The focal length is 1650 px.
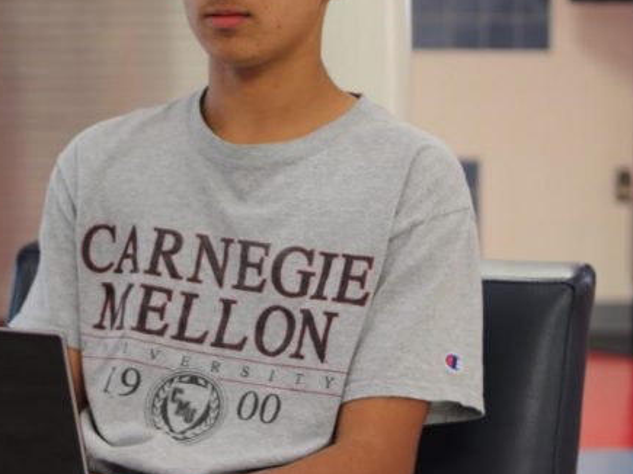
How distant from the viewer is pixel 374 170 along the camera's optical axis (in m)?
1.55

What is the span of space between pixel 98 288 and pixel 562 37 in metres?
4.79

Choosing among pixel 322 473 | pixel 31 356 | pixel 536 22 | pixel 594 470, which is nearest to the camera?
pixel 31 356

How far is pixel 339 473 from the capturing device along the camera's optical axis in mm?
1426

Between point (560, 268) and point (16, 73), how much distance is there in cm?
481

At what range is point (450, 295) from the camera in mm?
1509

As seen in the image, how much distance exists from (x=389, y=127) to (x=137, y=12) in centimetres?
480

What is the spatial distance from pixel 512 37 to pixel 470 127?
14.5 inches

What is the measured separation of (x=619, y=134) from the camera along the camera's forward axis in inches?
247

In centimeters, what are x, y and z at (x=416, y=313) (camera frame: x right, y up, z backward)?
(9, -7, -149)

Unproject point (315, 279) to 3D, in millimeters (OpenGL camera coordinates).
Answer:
(-2, -39, -1516)

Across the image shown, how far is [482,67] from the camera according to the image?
6178mm

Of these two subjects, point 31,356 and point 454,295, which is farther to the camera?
point 454,295

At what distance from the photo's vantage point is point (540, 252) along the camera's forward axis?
6269 millimetres

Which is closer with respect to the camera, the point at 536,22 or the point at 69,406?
the point at 69,406

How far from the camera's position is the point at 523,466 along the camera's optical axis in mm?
1604

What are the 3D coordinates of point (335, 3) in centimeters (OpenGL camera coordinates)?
(3, 38, -267)

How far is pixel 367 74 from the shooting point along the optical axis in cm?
271

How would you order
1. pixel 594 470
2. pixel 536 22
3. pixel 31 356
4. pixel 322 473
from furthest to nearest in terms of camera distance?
pixel 536 22 > pixel 594 470 > pixel 322 473 > pixel 31 356

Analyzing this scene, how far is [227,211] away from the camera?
61.1 inches

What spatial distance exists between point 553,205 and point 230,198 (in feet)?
15.7

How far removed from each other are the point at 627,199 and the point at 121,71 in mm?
1969

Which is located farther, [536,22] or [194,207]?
[536,22]
